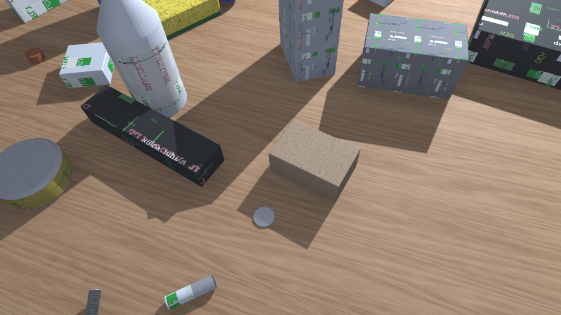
Input: What depth would a depth sensor at the camera report for the battery @ x=190, y=292 in centimetres?
Output: roughly 36.8 cm
Input: What depth would a depth sensor at the camera report for the box @ x=413, y=55 in centimetres?
Output: roughly 46.4 cm
Input: What depth would a depth sensor at the camera report for the can @ x=33, y=173 in centimetres?
Output: roughly 42.7 cm
Input: What depth would a depth sensor at the camera report for the coin @ x=263, y=217 in centimetres?
Output: roughly 42.2 cm
Input: What depth would a depth sensor at the camera report for the spot at x=150, y=100 in centimetres?
Output: roughly 47.8 cm
Input: What depth would a depth sensor at the camera report for the spot at x=182, y=59 in centimetres?
Output: roughly 57.4 cm
